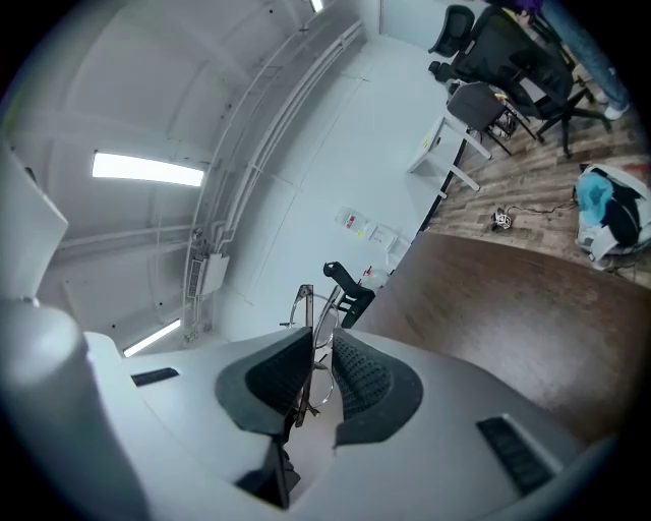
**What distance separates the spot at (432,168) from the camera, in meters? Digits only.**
1.843

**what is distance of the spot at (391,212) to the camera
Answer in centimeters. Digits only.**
212.4

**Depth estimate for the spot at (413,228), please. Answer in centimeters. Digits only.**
209.6

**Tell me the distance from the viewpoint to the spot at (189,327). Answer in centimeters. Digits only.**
280.6

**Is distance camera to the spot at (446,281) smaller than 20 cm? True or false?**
false

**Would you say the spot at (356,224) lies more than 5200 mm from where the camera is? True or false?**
false

